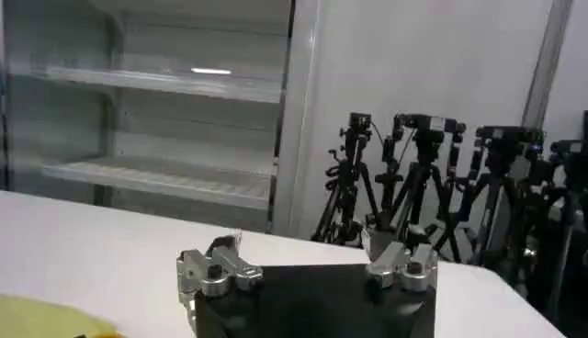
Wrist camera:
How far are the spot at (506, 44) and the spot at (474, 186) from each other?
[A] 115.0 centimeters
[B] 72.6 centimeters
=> [B]
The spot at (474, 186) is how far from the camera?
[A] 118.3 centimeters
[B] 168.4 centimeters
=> [A]
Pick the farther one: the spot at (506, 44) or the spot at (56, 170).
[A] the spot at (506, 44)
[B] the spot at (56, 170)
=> [A]
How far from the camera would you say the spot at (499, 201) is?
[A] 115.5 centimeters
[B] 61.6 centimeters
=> [A]
